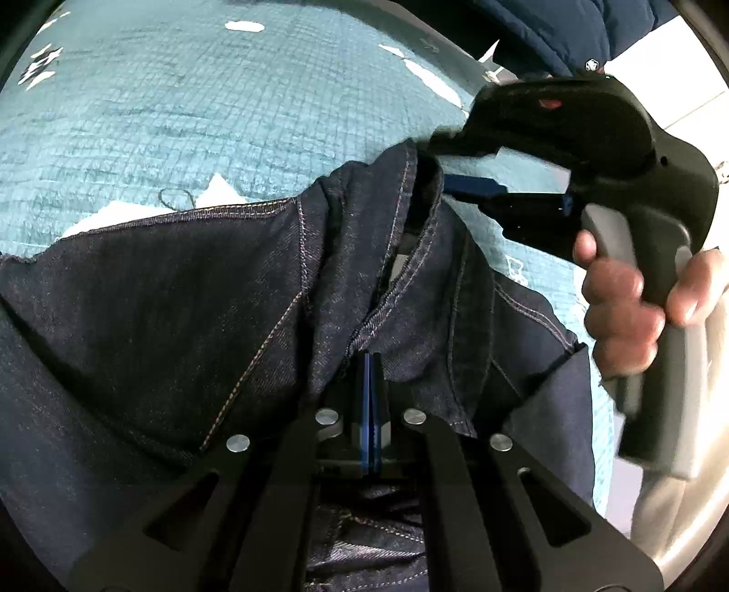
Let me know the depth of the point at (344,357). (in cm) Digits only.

11.4

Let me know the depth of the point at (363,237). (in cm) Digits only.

13.4

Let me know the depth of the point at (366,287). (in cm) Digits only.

12.6

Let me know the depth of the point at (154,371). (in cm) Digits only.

8.3

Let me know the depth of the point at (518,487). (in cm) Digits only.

4.5

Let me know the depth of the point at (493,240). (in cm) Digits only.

21.9

